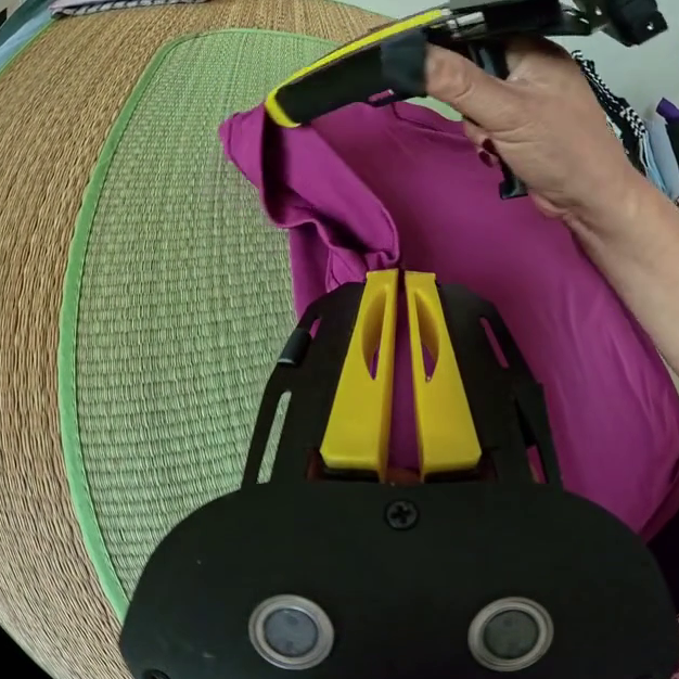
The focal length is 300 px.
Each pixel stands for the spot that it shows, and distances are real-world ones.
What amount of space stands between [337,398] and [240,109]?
0.321 metres

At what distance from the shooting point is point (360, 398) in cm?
7.9

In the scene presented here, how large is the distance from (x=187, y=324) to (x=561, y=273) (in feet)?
1.357

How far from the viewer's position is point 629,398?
0.288 metres

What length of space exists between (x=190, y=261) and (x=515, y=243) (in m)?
0.337

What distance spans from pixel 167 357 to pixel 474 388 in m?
0.177

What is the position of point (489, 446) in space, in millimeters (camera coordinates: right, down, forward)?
(33, 26, 64)

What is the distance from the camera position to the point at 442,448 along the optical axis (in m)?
0.066

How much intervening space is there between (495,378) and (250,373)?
0.499ft

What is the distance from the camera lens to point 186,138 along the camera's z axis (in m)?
0.226

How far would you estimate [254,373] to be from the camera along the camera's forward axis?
193 millimetres

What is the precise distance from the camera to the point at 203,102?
0.800ft

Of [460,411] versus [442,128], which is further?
[442,128]

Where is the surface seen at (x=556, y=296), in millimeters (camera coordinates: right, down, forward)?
(261, -44, 304)

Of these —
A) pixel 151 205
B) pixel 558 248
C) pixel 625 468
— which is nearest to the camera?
pixel 151 205

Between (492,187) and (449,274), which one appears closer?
(449,274)

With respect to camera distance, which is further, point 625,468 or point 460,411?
point 625,468

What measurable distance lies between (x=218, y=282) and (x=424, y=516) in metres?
0.194

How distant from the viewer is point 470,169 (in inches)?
12.64

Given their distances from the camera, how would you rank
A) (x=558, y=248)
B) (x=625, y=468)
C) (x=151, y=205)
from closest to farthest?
(x=151, y=205)
(x=625, y=468)
(x=558, y=248)

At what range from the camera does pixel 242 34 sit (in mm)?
295

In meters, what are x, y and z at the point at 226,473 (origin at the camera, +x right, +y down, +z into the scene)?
(-0.068, 0.079, 0.169)

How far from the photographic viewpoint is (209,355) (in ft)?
0.619
